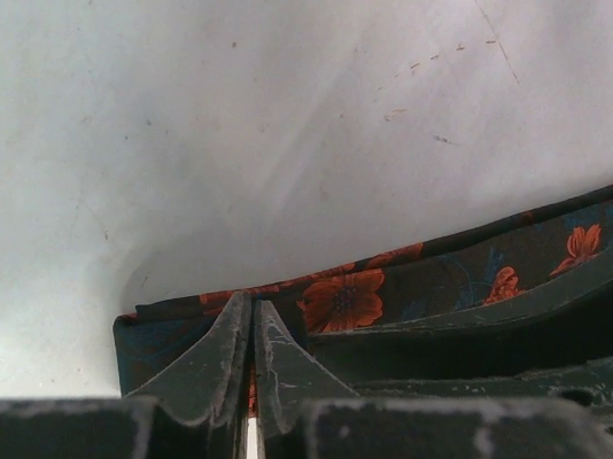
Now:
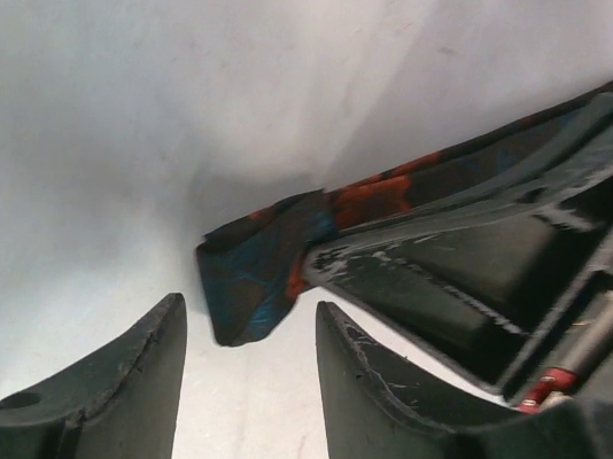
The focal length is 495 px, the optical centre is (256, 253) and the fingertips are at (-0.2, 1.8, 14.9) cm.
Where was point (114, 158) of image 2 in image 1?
[48, 234]
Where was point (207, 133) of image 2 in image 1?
[155, 213]
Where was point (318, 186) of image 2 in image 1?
[282, 274]
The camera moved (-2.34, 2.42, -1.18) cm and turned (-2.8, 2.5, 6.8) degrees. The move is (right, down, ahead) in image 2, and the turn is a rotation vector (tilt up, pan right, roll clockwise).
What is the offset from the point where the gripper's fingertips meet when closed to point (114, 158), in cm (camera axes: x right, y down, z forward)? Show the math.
In image 1: (48, 234)
Lens distortion: small
Without the rotation = (48, 234) rotated by (2.8, -2.5, -6.8) degrees = (19, 236)
Disparity in x = 19 - 114 = -95 px
Pixels from centre = 19 - 256 = -237 px
Depth = (focal length * move right - pixels from centre * move ahead) / disparity = (495 * (-2.34) - (-237) * (-1.18)) / (-95) = (-1158.3 - 279.66) / (-95) = -1437.96 / (-95) = 15.1 cm
Right of the camera = (x - centre x) * depth / focal length = (114 - 256) * 15.1 / 495 = -4.3 cm
Down from the camera = (y - centre y) * depth / focal length = (158 - 253) * 15.1 / 495 = -2.9 cm
Offset = (right, down, depth) - fingertips = (-4.3, -2.9, 15.1) - (-0.2, 1.8, 14.9) = (-4.1, -4.7, 0.2) cm
Between the fingers? no
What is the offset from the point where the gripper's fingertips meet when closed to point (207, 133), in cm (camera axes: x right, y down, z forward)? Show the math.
In image 1: (155, 213)
Lens distortion: small
Without the rotation = (155, 213) rotated by (2.8, -2.5, -6.8) degrees = (126, 202)
Disparity in x = 126 - 207 = -81 px
Pixels from centre = 126 - 256 = -130 px
Depth = (focal length * move right - pixels from centre * move ahead) / disparity = (495 * (-2.34) - (-130) * (-1.18)) / (-81) = (-1158.3 - 153.4) / (-81) = -1311.7 / (-81) = 16.2 cm
Right of the camera = (x - centre x) * depth / focal length = (207 - 256) * 16.2 / 495 = -1.6 cm
Down from the camera = (y - centre y) * depth / focal length = (133 - 253) * 16.2 / 495 = -3.9 cm
Offset = (right, down, depth) - fingertips = (-1.6, -3.9, 16.2) - (-0.2, 1.8, 14.9) = (-1.4, -5.7, 1.3) cm
Between the fingers? no
